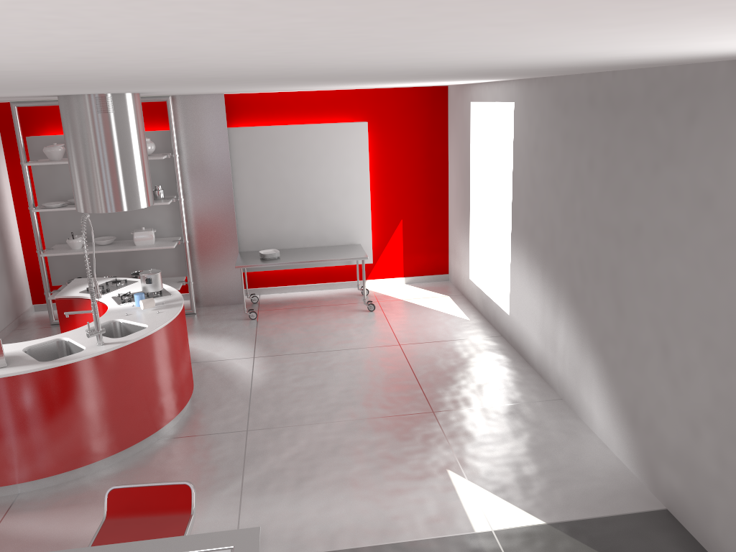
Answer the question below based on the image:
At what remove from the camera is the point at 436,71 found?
10.1 feet

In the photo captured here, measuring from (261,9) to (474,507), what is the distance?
3.75 metres

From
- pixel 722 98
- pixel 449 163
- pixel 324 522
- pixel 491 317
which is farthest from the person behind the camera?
pixel 449 163

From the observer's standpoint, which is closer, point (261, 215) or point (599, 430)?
point (599, 430)

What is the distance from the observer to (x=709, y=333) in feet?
11.1

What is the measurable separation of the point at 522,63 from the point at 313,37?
1.65m

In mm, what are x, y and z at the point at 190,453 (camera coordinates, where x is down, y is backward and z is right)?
(1315, -4732, -1321)

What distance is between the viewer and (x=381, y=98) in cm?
811

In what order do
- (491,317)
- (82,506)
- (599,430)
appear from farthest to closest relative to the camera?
(491,317) → (599,430) → (82,506)

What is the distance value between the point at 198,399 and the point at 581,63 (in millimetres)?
4217

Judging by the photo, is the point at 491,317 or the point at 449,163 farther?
the point at 449,163

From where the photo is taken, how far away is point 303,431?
498cm

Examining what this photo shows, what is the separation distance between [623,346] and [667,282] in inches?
27.7

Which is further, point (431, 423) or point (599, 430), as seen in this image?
point (431, 423)

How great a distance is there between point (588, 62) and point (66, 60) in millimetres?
2132

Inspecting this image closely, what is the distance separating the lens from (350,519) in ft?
12.9

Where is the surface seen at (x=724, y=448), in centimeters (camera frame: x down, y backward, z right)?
(90, -333, 186)

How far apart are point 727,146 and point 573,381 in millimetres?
2462

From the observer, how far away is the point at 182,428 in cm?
509

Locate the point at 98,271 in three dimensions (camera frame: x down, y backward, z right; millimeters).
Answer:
(-58, -7899, -3345)

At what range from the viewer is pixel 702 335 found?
344 cm

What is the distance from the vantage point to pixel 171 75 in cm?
244

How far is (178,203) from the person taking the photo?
295 inches
